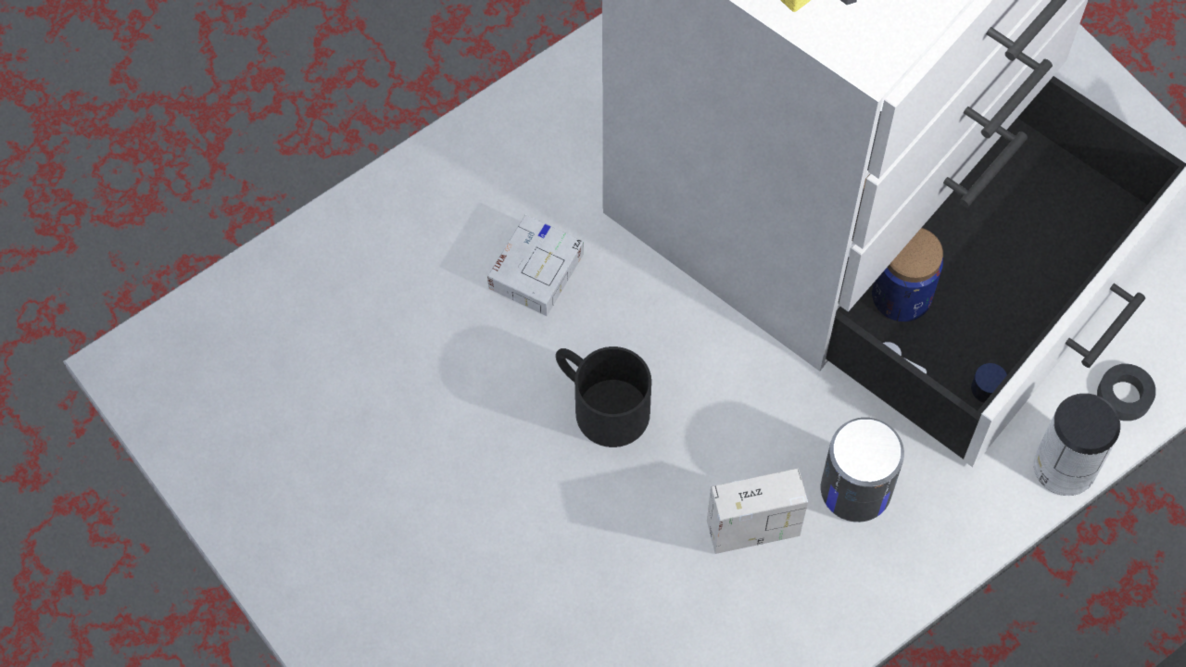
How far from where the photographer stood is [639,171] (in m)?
2.26

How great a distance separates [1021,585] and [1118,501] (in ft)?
0.67

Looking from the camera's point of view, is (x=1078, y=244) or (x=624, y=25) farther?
(x=1078, y=244)

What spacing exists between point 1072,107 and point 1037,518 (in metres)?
0.45

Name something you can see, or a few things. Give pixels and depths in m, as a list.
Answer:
- box [756,510]: 2.152 m
- jar [910,279]: 2.247 m

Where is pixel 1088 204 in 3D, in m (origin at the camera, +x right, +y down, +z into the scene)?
(0.543, -0.142, 2.398)

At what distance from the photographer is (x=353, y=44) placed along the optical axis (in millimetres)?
3605

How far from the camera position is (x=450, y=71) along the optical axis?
3582mm

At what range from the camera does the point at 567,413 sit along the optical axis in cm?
230.5

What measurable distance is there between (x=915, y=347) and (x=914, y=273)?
11.3 cm

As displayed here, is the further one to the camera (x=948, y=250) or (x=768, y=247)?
(x=948, y=250)

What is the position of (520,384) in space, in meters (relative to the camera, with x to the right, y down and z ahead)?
(-0.077, 0.055, 2.320)

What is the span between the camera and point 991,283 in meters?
2.36

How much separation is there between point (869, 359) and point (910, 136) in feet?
1.20

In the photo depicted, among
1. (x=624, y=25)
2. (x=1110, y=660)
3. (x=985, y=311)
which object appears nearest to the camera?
(x=624, y=25)

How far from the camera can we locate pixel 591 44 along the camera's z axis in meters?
2.50

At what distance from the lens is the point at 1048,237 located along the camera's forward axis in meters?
2.38

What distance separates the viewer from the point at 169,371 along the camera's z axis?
2328 mm
